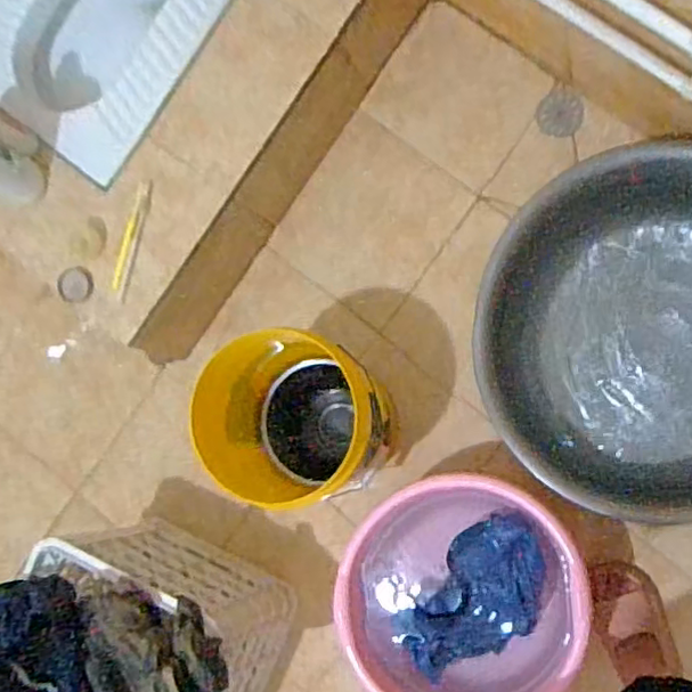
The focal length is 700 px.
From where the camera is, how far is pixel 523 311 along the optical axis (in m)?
1.150

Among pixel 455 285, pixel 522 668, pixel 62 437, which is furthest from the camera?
pixel 62 437

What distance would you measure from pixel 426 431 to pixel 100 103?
0.804m

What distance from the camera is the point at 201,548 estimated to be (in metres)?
1.347

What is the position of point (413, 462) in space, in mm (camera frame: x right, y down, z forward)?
(133, 217, 1256)

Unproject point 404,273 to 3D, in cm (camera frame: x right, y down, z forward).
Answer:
(12.3, -12.6, 131.7)

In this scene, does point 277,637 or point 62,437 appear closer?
point 277,637

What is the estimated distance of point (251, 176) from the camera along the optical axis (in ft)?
4.218

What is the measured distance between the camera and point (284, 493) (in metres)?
1.206

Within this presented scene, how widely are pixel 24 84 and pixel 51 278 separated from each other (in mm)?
356

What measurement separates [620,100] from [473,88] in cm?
27.4

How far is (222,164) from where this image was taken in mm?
1250

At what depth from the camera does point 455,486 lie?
107.4cm

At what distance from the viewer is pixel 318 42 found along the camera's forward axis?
1.243 m

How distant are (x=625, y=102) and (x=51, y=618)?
122.2cm

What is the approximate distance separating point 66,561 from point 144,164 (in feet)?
2.158

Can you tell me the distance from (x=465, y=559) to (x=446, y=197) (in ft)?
2.147

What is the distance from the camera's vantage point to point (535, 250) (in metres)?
1.155

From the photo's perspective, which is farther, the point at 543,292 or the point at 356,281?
the point at 356,281

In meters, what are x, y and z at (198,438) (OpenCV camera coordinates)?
(-0.206, 0.149, 1.112)

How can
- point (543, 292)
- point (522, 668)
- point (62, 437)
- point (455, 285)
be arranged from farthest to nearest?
1. point (62, 437)
2. point (455, 285)
3. point (543, 292)
4. point (522, 668)

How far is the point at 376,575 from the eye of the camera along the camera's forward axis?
1.114m

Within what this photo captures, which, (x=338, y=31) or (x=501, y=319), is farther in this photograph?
(x=338, y=31)
